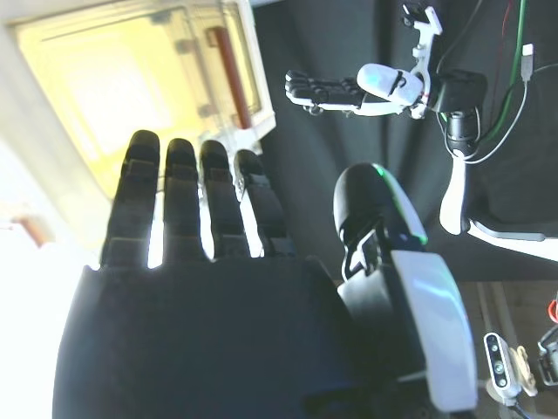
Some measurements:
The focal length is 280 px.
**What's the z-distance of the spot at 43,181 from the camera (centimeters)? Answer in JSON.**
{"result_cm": 13.8}

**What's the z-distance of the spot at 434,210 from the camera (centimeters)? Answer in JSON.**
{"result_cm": 79.6}

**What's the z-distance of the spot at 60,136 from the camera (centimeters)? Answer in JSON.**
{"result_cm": 13.9}

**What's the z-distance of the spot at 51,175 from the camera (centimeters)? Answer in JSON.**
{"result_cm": 14.0}

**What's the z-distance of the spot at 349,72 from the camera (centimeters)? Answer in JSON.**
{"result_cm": 66.0}

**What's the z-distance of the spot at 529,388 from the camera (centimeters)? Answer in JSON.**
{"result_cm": 30.3}

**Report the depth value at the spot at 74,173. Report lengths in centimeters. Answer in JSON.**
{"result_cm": 14.8}

